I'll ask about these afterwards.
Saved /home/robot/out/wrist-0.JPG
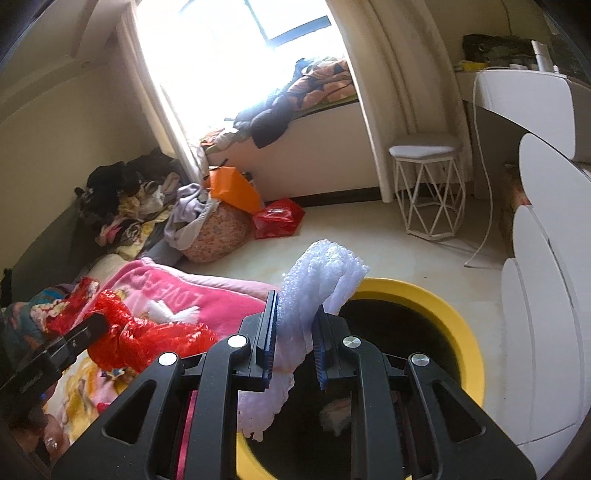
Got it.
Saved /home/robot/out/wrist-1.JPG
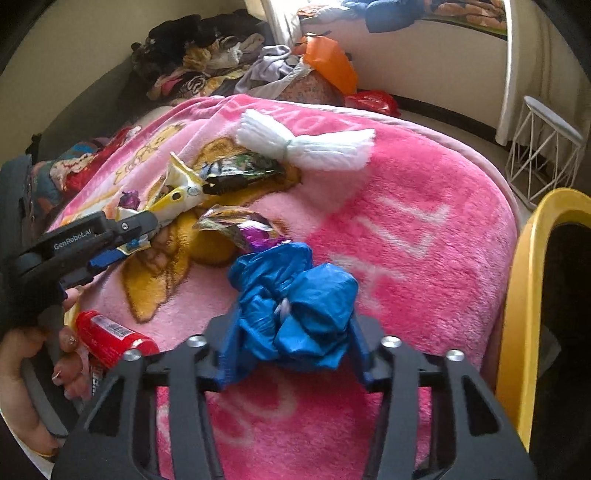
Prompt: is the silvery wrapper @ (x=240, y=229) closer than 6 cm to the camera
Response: No.

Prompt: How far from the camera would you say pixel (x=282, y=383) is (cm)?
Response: 9.4 cm.

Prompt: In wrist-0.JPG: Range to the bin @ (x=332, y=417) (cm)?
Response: 27.7 cm.

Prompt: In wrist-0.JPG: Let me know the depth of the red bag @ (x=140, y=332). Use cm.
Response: 13.3 cm.

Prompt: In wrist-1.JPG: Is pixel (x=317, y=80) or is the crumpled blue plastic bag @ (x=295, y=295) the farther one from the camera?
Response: Pixel (x=317, y=80).

